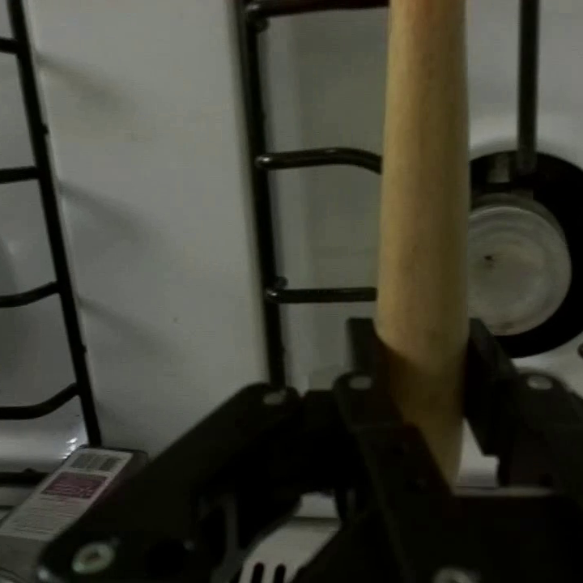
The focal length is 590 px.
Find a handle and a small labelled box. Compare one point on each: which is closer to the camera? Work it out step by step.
Handle: at (425, 179), depth ≈ 14.7 cm
Small labelled box: at (65, 493), depth ≈ 27.8 cm
Compare the depths: 14.7 < 27.8
Closer: handle
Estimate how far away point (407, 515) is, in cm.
8.0
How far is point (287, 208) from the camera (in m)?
0.292
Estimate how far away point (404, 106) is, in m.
0.148
